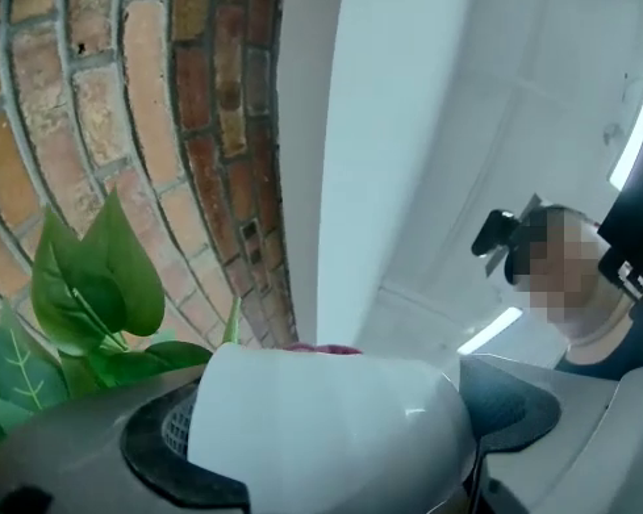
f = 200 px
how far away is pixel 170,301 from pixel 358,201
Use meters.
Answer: 0.474 meters
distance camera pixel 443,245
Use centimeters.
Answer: 196.1 centimeters or so.
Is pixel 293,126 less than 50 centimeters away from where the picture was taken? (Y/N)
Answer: Y
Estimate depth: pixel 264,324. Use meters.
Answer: That's 0.656 meters.
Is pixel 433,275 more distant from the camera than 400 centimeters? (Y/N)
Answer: N
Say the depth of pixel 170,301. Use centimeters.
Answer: I'd say 32.2 centimeters.
